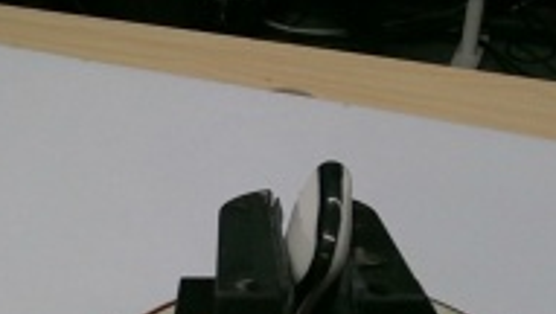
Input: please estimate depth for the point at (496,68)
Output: 1.715 meters.
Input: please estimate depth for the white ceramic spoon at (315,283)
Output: 0.088 meters.
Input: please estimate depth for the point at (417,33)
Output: 1.807 meters.
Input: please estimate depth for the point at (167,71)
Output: 0.473 meters.
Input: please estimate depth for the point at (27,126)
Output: 0.387 meters.
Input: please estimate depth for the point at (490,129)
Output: 0.366 meters.
